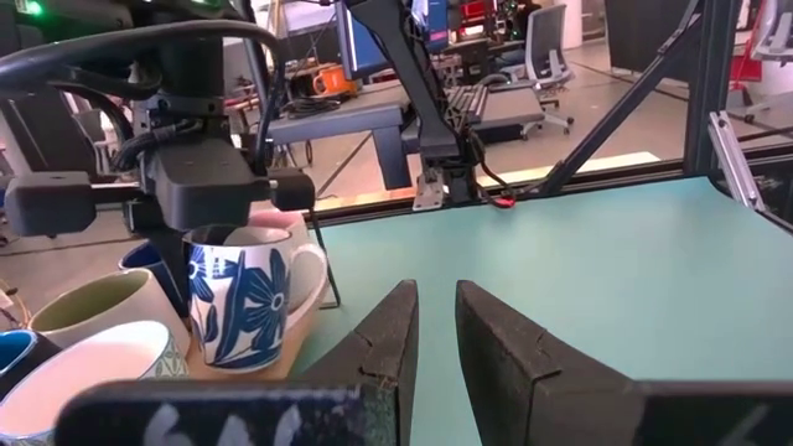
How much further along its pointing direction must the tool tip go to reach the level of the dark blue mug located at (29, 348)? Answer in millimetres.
About 116 millimetres.
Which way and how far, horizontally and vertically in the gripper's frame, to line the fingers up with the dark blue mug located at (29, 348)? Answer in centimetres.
Move the gripper 24.9 centimetres left and 10.5 centimetres down.
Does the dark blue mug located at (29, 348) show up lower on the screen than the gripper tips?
Yes.
